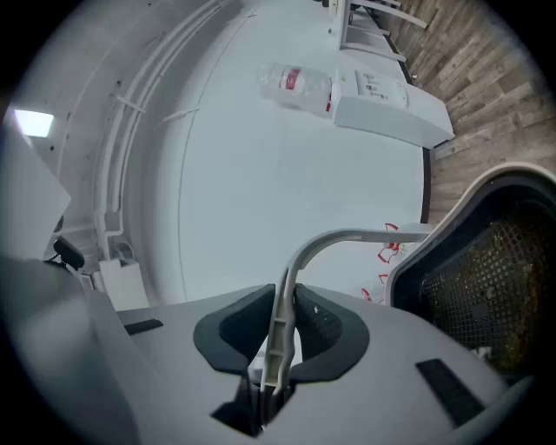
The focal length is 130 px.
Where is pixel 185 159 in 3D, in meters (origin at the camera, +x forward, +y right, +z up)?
(0.472, -0.409, 0.262)

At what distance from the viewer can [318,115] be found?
424 mm

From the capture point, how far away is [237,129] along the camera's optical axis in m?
0.448

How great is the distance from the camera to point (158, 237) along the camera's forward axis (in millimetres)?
491

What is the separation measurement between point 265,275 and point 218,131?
591 mm

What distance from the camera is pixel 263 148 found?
0.433 metres

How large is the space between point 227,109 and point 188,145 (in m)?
0.232

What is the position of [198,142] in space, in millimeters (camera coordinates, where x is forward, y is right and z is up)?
(466, -348, 330)

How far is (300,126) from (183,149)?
510 millimetres

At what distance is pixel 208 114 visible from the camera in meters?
0.465

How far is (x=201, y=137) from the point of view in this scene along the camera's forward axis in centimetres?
46.5

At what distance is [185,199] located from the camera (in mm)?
467

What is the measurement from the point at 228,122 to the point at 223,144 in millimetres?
107

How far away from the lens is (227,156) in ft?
1.471

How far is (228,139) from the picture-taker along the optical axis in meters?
0.450

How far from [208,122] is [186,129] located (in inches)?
5.17

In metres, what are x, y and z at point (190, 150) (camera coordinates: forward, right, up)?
(0.470, -0.386, 0.300)
